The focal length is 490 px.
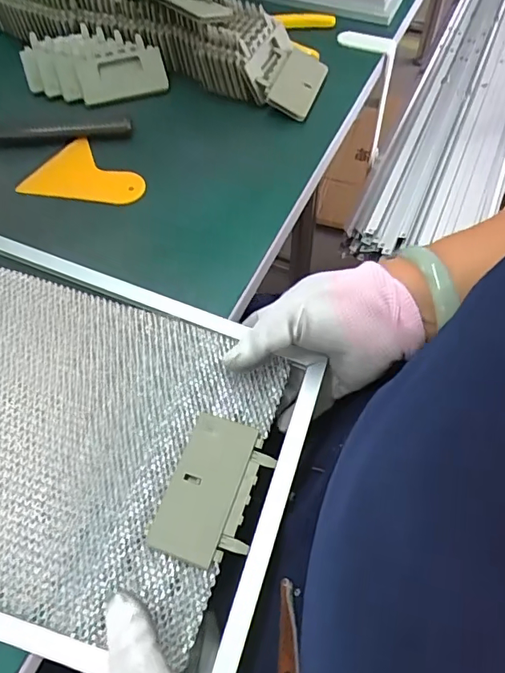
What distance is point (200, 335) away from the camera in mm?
350

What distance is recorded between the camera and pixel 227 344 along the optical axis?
1.131 feet

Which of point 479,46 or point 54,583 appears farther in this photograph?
point 479,46

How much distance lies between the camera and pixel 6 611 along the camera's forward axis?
26.7 centimetres

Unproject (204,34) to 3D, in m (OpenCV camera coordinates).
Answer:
(-0.045, -0.284, 0.464)

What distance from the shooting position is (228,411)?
0.33 m

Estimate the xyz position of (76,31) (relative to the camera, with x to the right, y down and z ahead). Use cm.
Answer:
(-18.1, -31.3, 50.6)

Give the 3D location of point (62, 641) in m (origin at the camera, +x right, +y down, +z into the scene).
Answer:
(-0.099, 0.159, 0.257)

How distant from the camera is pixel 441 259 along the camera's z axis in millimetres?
302

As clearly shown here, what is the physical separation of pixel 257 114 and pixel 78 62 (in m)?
0.18

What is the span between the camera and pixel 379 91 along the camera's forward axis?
0.57m

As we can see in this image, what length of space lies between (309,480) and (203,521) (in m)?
0.08

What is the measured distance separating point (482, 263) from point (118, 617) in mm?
276

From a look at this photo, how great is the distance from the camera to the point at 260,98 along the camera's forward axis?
0.47 metres

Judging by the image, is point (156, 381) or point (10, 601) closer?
point (10, 601)

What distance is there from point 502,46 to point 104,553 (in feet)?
2.98

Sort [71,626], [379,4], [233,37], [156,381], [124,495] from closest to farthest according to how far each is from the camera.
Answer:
[71,626] < [124,495] < [156,381] < [233,37] < [379,4]

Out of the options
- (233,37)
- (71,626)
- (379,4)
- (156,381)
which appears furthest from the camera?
(379,4)

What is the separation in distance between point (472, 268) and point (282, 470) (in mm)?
175

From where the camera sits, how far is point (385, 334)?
0.975 ft

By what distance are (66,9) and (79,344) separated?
1.257 ft

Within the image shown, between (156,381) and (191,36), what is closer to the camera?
(156,381)

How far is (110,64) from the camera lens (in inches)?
19.30
